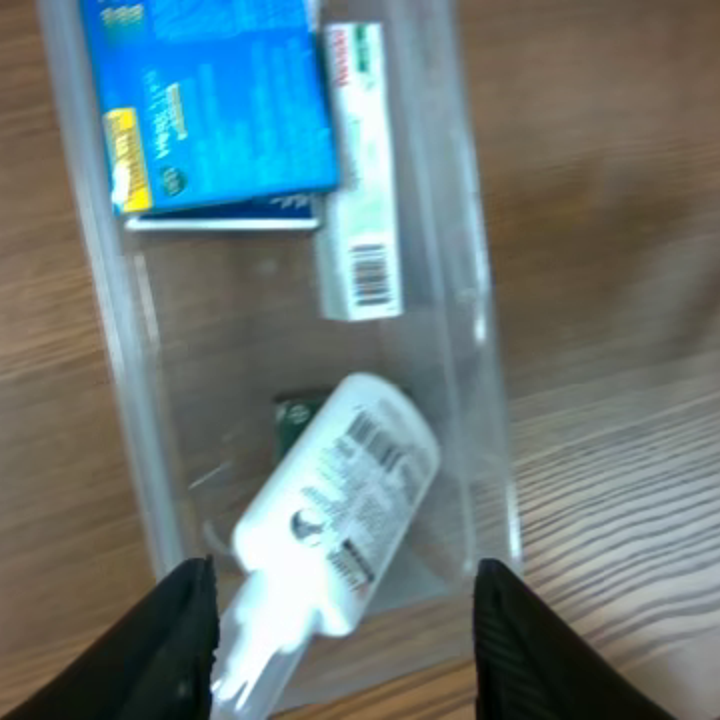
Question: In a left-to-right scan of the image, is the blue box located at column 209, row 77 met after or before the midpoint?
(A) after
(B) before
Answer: B

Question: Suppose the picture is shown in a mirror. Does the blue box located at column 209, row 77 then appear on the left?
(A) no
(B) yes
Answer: A

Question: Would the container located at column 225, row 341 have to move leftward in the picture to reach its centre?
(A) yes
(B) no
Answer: B

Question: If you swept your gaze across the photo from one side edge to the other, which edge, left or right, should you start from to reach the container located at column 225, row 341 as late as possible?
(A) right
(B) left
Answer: A

